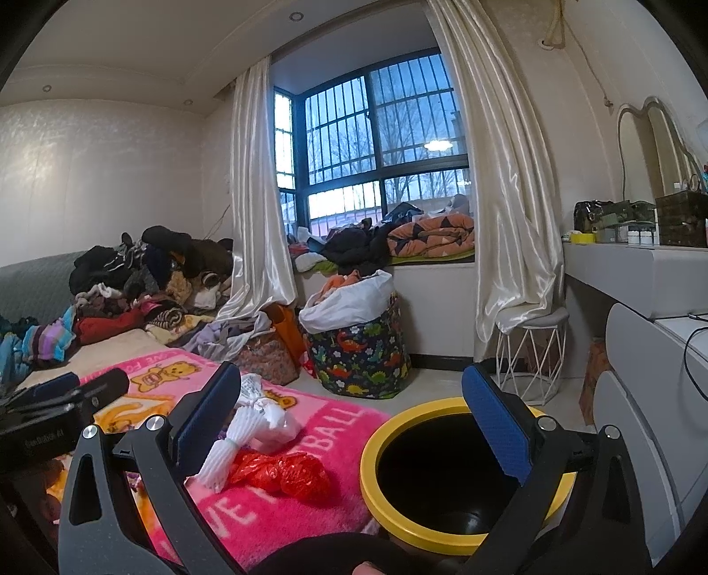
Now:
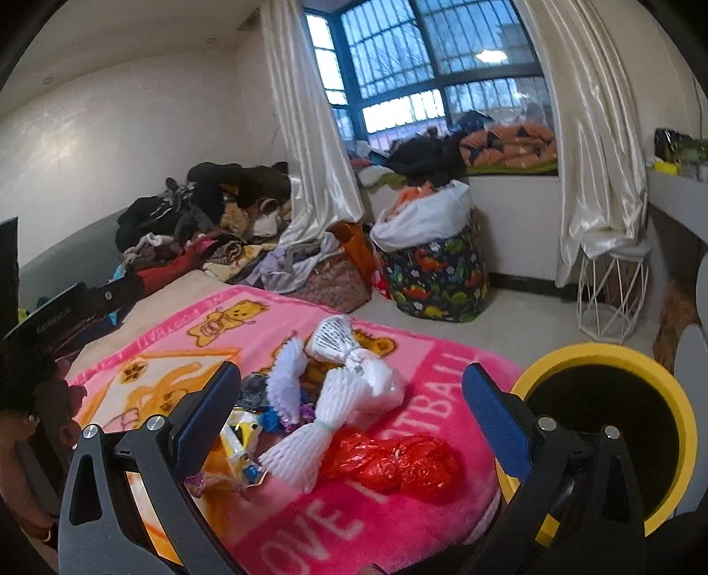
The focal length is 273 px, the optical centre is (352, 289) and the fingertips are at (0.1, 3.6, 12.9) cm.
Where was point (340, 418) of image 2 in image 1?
[243, 439]
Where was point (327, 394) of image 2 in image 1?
[235, 422]
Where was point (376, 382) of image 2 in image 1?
[272, 419]
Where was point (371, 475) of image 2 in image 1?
[260, 477]
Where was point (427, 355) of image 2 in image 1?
[320, 409]
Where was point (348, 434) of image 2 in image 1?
[249, 452]
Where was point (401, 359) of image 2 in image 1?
[299, 411]
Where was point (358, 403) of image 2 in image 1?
[257, 432]
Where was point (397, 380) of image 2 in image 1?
[290, 420]
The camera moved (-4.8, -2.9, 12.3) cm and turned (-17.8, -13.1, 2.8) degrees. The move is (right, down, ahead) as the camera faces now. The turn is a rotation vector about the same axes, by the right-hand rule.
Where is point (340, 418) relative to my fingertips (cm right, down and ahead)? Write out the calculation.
In image 1: (243, 439)
Lens distortion: too large to triangulate
Estimated depth ≈ 23.9 cm
Right of the camera ≈ -1.1 cm
Down from the camera ≈ 12.3 cm
Offset = (right, down, depth) − fingertips = (-1.1, 12.3, 23.9) − (0.1, 3.6, 12.9) = (-1.2, 8.7, 11.0) cm
Between the fingers? no
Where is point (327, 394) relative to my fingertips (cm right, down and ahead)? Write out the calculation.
In image 1: (235, 422)
Lens distortion: too large to triangulate
Estimated depth ≈ 25.9 cm
Right of the camera ≈ -2.5 cm
Down from the camera ≈ 10.5 cm
Offset = (right, down, depth) − fingertips = (-2.5, 10.5, 25.9) − (0.1, 3.6, 12.9) = (-2.6, 6.9, 13.0) cm
Between the fingers? no
